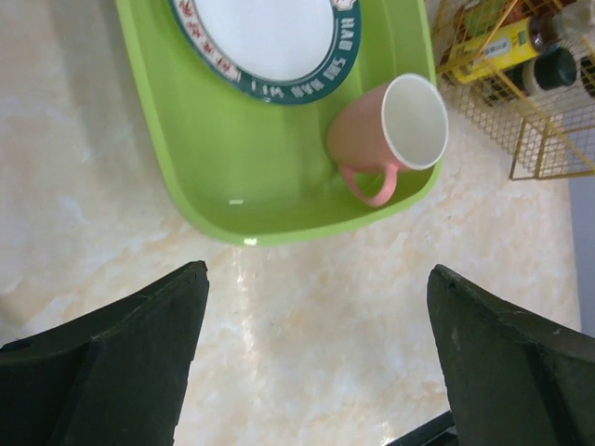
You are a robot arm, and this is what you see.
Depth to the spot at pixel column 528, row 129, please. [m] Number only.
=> 0.604
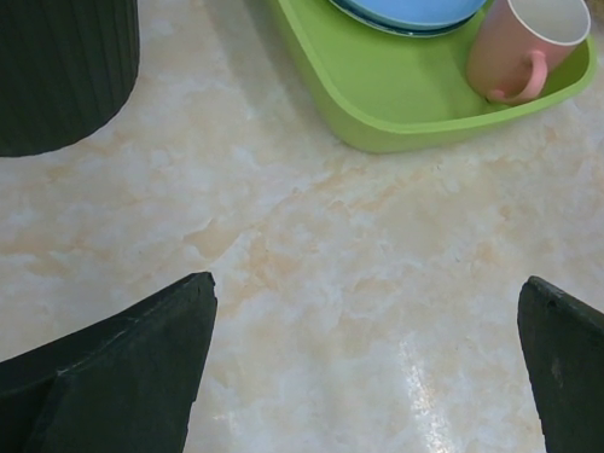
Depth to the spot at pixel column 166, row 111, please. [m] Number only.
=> 0.445
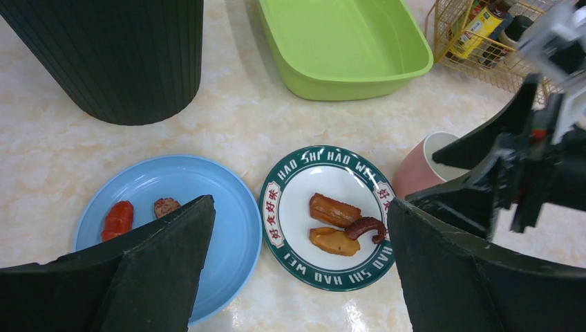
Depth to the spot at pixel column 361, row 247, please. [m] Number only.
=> 0.400
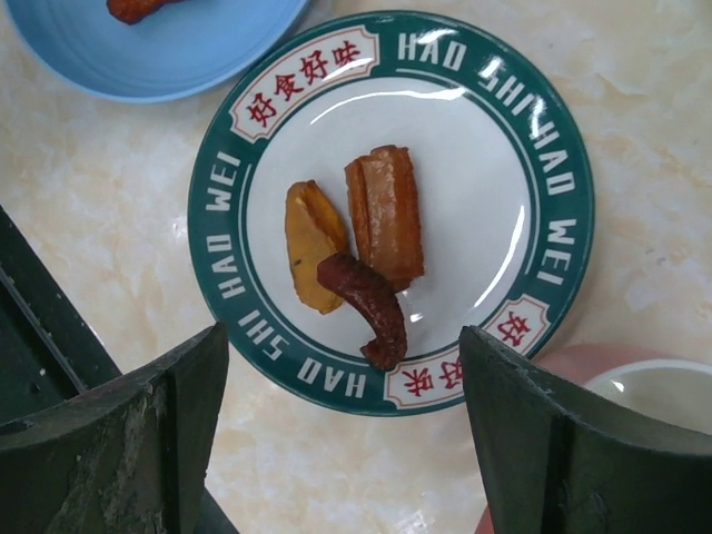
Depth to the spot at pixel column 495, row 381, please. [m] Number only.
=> 0.114
